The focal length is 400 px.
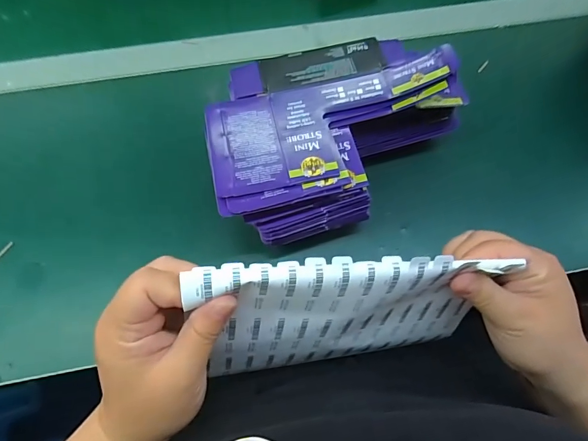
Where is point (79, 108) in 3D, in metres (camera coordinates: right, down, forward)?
(-0.232, -0.120, 0.427)

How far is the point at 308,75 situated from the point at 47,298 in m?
0.313

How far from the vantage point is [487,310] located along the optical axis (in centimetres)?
26.1

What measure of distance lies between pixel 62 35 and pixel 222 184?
0.702 metres

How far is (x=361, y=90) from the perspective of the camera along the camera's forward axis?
1.108 ft

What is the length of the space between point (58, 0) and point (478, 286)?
85.9 centimetres

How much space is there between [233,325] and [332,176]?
0.132 m

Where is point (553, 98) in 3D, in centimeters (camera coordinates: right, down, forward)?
(35.1, -16.4, 53.3)

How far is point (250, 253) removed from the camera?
395 mm

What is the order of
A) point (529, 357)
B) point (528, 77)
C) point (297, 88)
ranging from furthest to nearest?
point (528, 77) → point (297, 88) → point (529, 357)

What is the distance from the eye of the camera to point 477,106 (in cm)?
60.6

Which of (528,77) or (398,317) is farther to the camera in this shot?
(528,77)

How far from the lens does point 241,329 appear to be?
0.260 metres

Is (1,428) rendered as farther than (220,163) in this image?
Yes

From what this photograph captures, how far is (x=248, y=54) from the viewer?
447mm

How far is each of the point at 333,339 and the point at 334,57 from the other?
9.63 inches

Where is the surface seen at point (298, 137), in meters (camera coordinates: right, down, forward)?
(0.004, -0.067, 0.320)

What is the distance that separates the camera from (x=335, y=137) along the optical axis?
332mm

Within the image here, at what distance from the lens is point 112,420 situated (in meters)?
0.229

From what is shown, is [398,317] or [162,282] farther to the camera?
[398,317]

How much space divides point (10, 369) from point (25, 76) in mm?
302

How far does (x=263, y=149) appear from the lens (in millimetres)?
316

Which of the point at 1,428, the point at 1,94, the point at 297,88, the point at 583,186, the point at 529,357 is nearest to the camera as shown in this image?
the point at 529,357
